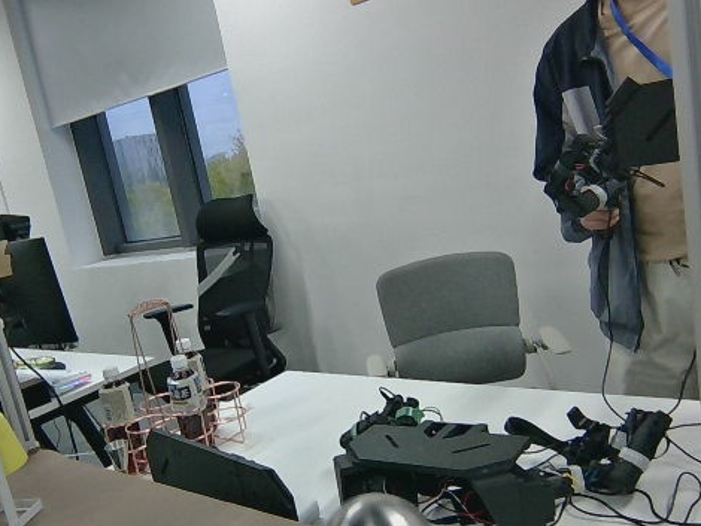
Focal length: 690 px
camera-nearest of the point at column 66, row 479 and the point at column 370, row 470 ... point at column 370, row 470
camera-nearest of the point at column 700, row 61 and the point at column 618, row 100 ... point at column 700, row 61
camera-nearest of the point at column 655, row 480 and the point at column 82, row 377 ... point at column 655, row 480
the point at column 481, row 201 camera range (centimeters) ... 263.7
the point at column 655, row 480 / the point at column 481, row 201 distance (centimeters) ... 173.4
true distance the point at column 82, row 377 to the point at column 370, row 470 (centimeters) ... 135.4
